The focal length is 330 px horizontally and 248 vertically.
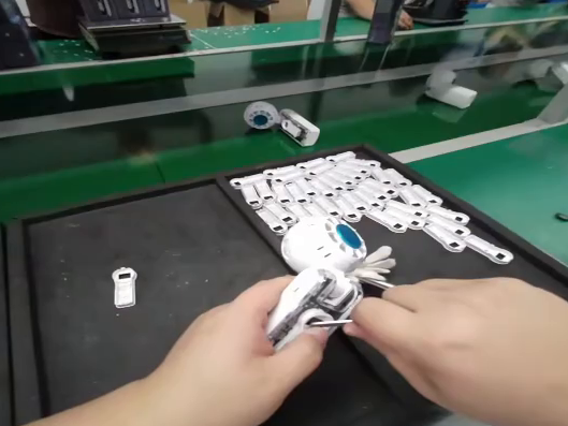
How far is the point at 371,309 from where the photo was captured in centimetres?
17.8

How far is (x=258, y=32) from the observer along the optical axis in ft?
4.086

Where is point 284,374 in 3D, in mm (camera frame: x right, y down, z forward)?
(0, 118, 181)

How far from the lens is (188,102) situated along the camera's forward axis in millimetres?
1182

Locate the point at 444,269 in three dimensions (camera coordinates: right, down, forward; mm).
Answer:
(189, 89, 405)

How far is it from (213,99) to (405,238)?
1034 mm

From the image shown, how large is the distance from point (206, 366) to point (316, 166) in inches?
16.82

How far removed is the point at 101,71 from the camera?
3.248 feet

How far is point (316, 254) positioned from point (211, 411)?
0.136m

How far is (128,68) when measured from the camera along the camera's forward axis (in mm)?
997

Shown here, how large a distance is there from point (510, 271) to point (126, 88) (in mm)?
1307

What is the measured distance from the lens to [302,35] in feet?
4.004

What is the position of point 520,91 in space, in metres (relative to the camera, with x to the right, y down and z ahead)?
(0.683, -0.464, 1.032)

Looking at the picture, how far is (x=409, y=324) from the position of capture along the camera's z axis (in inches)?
6.33

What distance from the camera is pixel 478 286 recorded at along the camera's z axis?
17.6cm

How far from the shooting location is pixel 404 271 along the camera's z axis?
0.400 meters

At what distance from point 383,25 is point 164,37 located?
0.728 m
